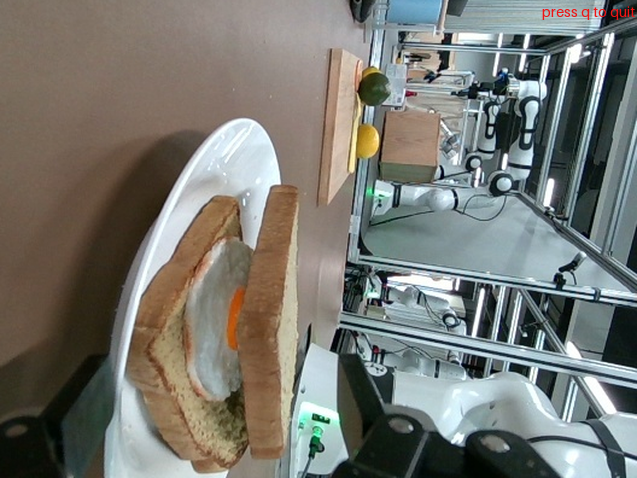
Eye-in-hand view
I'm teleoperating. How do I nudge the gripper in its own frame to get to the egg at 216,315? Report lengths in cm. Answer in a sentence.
Travel 0.7 centimetres to the left, 0.4 centimetres up and 4.4 centimetres forward.
